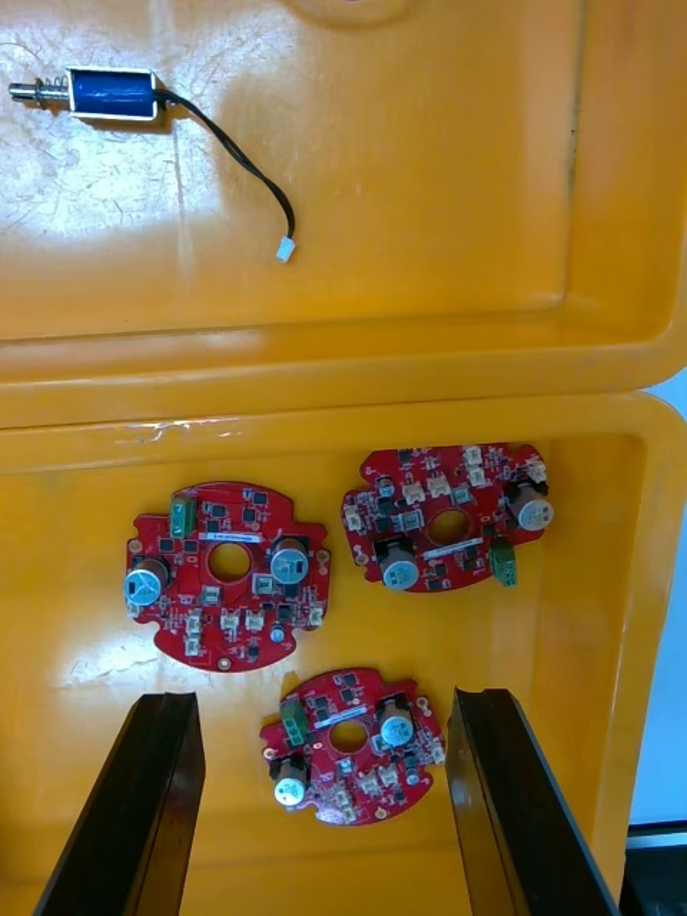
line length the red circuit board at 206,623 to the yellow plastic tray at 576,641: 16.4 centimetres.
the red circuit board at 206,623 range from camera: 25.7 centimetres.
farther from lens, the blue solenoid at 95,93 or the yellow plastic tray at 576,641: The yellow plastic tray.
